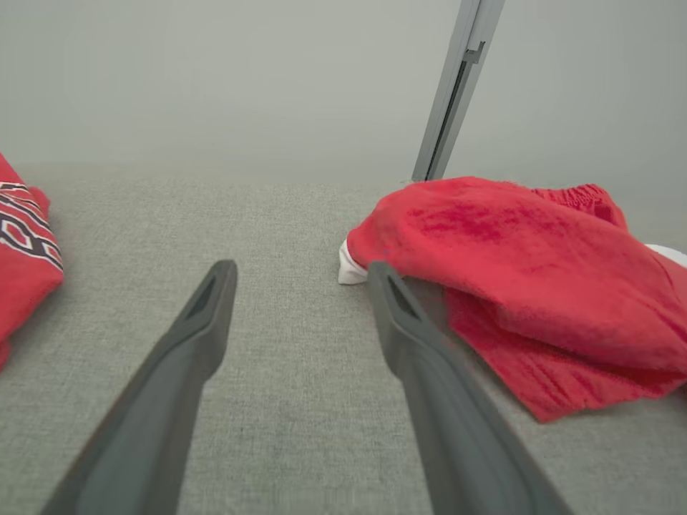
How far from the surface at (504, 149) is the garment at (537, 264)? About 603mm.
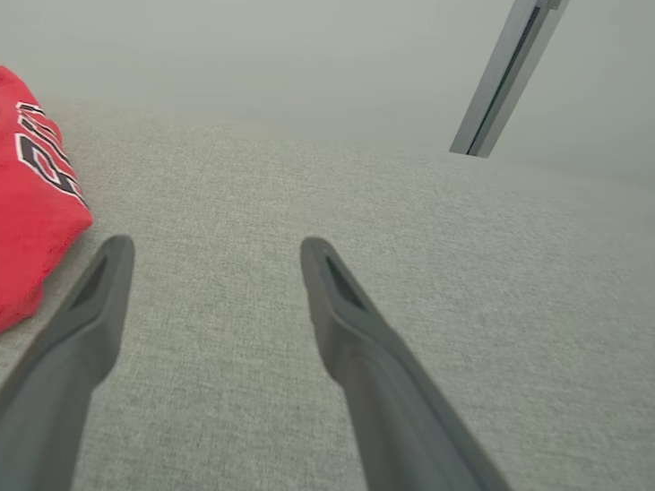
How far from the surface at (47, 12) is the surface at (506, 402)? About 765mm.
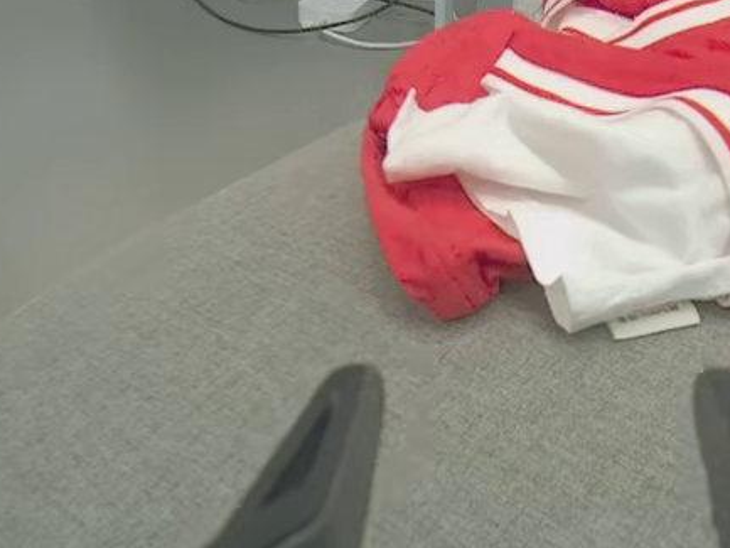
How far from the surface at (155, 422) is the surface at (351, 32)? About 1203mm.
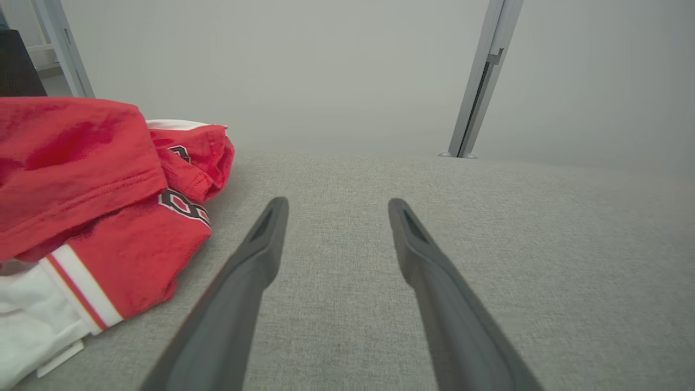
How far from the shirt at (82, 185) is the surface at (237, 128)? About 585mm.
